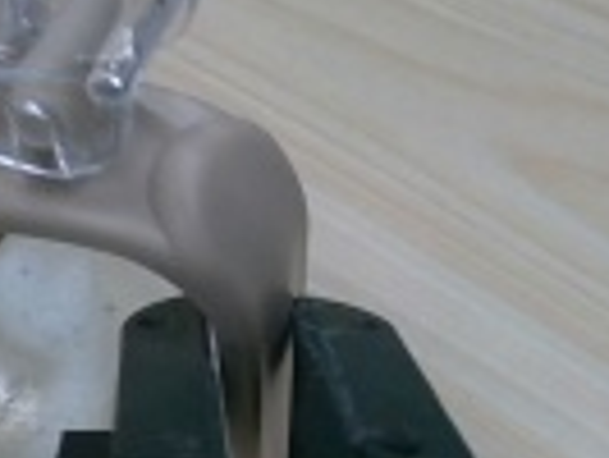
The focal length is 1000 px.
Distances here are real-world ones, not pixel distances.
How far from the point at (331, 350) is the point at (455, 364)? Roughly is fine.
9 cm.
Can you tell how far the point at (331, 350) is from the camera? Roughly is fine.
9 cm.
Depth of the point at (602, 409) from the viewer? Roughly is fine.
18 cm.
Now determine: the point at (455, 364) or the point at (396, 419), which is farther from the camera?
The point at (455, 364).
